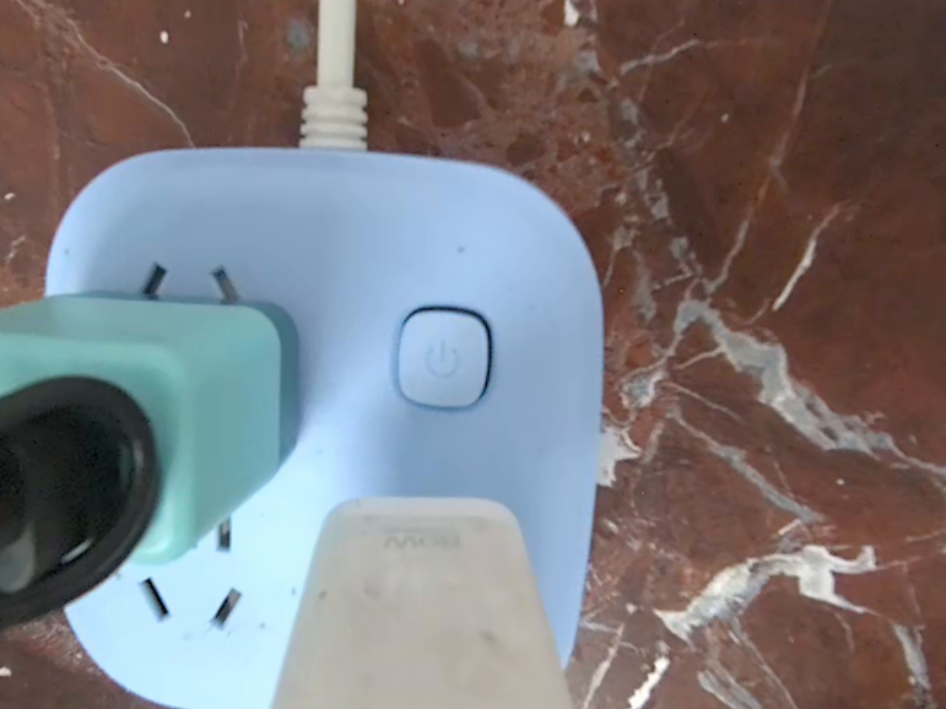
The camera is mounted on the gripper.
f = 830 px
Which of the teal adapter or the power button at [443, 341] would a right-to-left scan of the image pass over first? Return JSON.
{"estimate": "the power button"}
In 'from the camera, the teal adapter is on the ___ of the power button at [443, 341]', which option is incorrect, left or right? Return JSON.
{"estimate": "right"}
